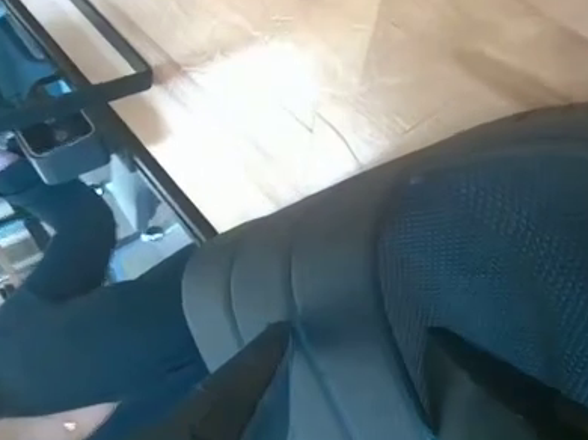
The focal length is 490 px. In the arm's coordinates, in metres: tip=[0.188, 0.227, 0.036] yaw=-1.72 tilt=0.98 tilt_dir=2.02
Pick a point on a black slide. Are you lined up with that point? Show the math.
Black slide: at (335, 305)
Spot straight below the gripper: (365, 342)
Offset right in the image ≈ -0.010 m
Offset up in the image ≈ 0.005 m
Image right, in the arm's axes = (cos(yaw), sin(yaw)) = (cos(-1.72), sin(-1.72)) = (-0.149, -0.989)
Image up, in the arm's axes = (-sin(yaw), cos(yaw)) = (0.989, -0.149)
Move = offset right × image right + offset up × image up = -0.010 × (-0.149, -0.989) + 0.005 × (0.989, -0.149) = (0.006, 0.009) m
New position = tip + move = (0.188, 0.227) + (0.006, 0.009) = (0.194, 0.236) m
Length of the move = √(0.006² + 0.009²) = 0.011 m
Lined up (within 0.02 m)? 0.011 < 0.02, so yes
